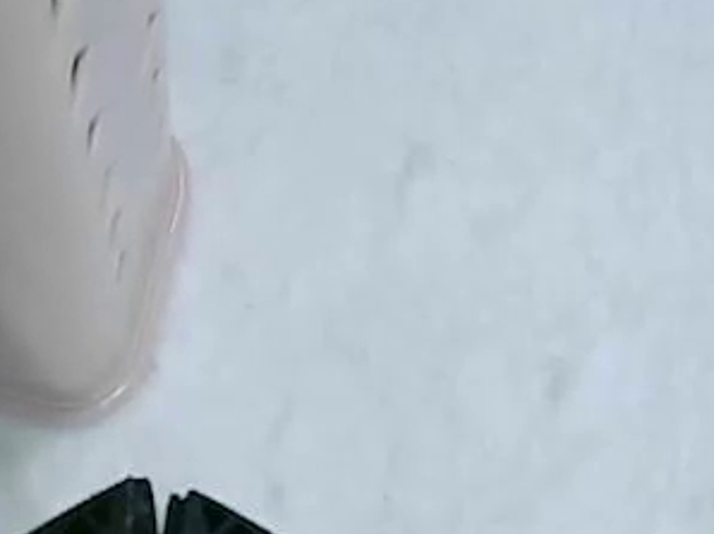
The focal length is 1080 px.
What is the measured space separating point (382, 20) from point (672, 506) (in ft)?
0.419

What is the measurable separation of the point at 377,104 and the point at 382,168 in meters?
0.016

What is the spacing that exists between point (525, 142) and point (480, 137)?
0.034 ft

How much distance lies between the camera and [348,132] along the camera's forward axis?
0.254 m

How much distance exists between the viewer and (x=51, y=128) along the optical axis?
0.424 ft

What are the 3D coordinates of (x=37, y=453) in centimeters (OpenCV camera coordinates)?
(-6.8, 4.0, 22.3)

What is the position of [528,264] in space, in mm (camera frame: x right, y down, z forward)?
(38, 0, 247)

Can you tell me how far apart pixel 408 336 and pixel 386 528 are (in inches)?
1.66

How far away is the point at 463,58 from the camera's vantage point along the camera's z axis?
0.862 ft

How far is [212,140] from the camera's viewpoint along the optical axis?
251 mm

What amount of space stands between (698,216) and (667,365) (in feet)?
0.116

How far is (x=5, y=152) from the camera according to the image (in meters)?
0.122

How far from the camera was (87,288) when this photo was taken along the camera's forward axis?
177mm

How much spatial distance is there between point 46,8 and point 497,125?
157mm

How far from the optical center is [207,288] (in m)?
0.239

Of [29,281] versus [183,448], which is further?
[183,448]

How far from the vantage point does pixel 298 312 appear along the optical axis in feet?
0.783

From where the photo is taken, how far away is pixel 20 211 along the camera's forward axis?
0.451 feet

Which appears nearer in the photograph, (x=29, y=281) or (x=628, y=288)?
(x=29, y=281)

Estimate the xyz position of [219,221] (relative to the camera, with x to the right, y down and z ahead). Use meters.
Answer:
(-0.031, -0.010, 0.244)
